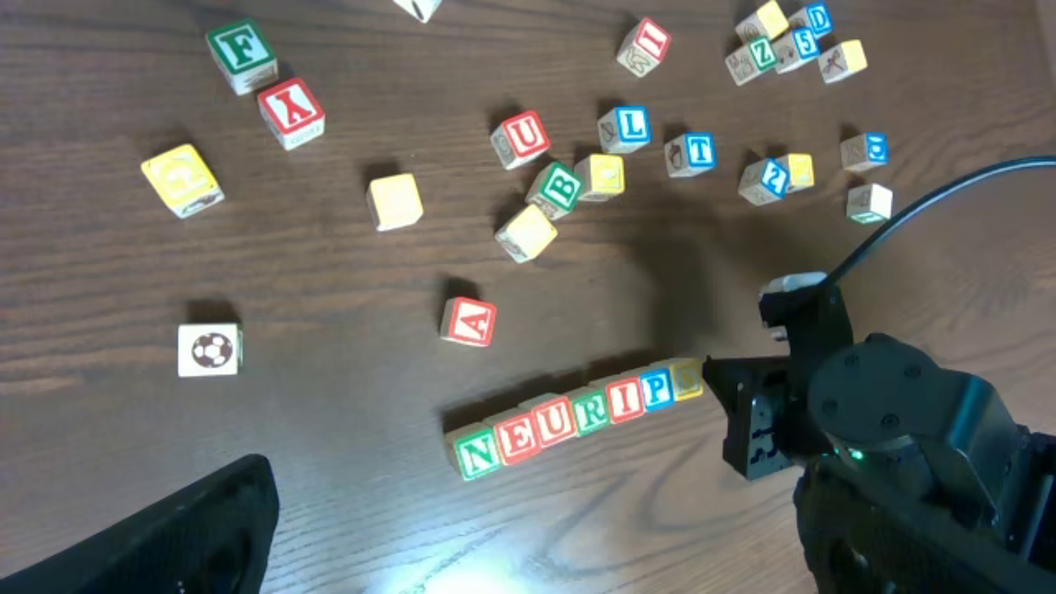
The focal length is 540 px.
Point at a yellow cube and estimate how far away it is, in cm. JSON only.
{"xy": [182, 179], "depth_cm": 31.6}
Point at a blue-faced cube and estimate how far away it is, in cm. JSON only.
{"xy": [690, 154], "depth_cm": 46.0}
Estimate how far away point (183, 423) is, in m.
0.334
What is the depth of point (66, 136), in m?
0.322
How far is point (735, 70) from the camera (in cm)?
52.1
